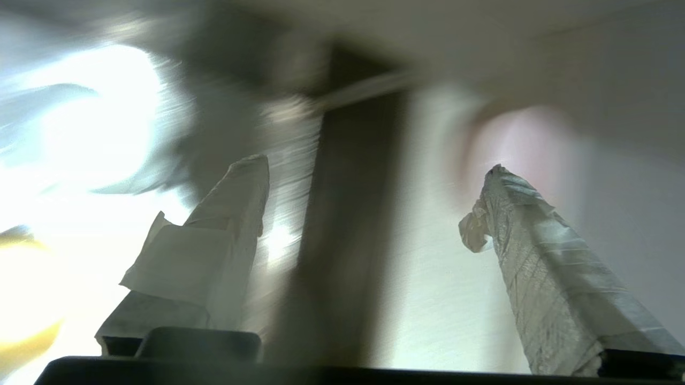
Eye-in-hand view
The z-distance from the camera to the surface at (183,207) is 42.1 centimeters.
